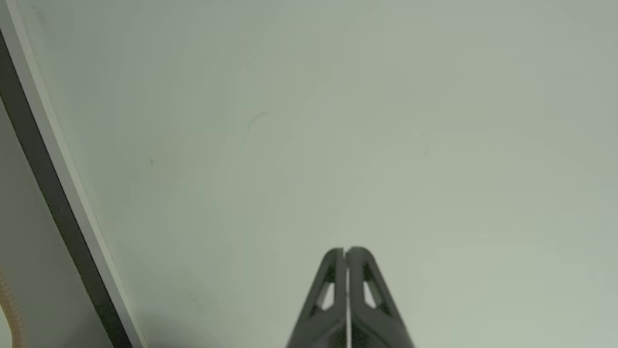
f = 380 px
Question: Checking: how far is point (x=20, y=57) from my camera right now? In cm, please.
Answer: The depth is 54.9 centimetres.

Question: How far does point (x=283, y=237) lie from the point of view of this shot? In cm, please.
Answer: 64.6 centimetres.

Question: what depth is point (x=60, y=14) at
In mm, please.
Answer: Maybe 533 millimetres.

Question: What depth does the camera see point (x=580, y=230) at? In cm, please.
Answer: Approximately 57.8 centimetres.

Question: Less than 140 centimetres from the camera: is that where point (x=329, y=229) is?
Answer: yes

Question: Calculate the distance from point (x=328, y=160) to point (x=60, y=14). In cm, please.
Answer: That's roughly 39.8 centimetres.

